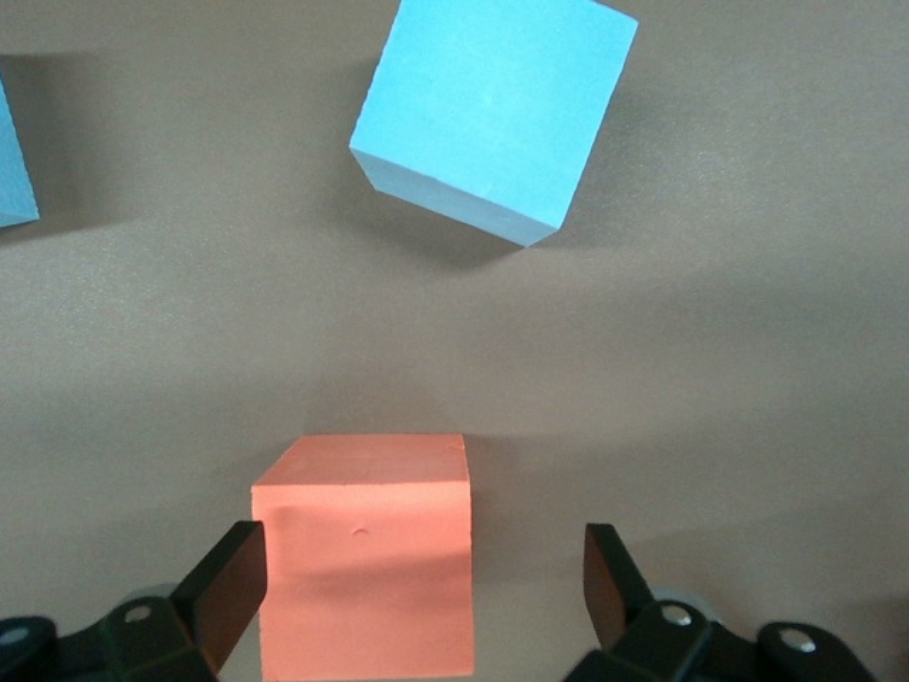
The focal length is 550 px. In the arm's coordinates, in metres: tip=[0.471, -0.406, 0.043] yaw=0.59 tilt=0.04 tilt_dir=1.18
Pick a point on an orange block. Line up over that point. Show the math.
Orange block: at (368, 560)
Going straight down, the gripper lands at: (424, 555)
Gap right in the picture ≈ -0.016 m
Gap up in the picture ≈ 0.002 m
Picture right, in the arm's axes = (cos(yaw), sin(yaw)) = (cos(0.59), sin(0.59)) = (0.831, 0.556)
Picture up, in the arm's axes = (-sin(yaw), cos(yaw)) = (-0.556, 0.831)
Move = gap right × picture right + gap up × picture up = -0.016 × (0.831, 0.556) + 0.002 × (-0.556, 0.831) = (-0.014, -0.007) m
Goal = tip + move = (0.471, -0.406) + (-0.014, -0.007) = (0.457, -0.413) m
Distance to move = √((-0.014)² + (-0.007)²) = 0.016 m
Already lined up (within 0.02 m)? 0.016 < 0.02, so yes
